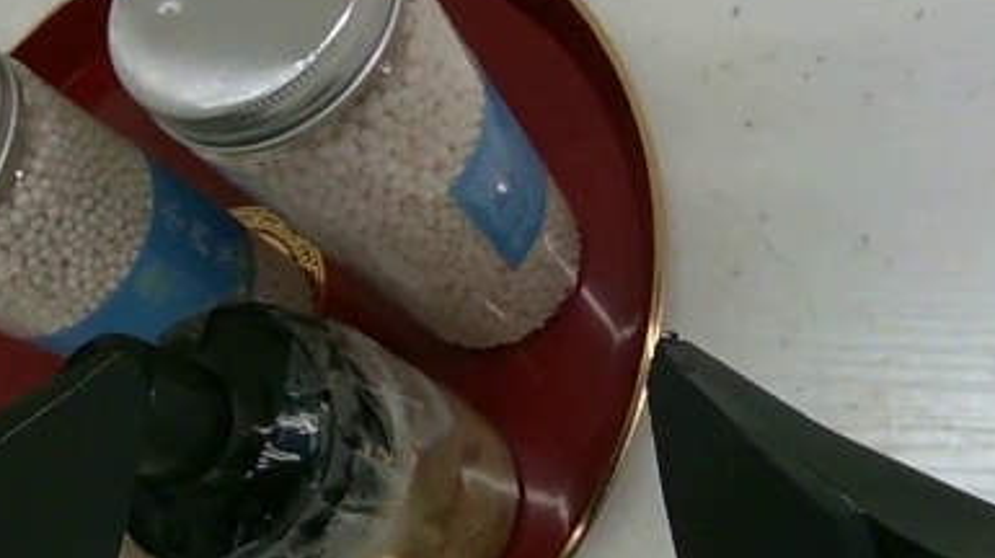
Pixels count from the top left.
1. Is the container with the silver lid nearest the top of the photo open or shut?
It is shut, with its lid on.
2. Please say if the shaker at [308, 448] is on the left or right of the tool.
left
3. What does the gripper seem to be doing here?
It seems to be reaching in to pick up or place a container on the round tray.
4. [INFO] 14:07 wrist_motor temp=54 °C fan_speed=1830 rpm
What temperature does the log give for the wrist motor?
The log gives a wrist motor temperature of 54 °C.
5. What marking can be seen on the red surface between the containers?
A gold decorative pattern
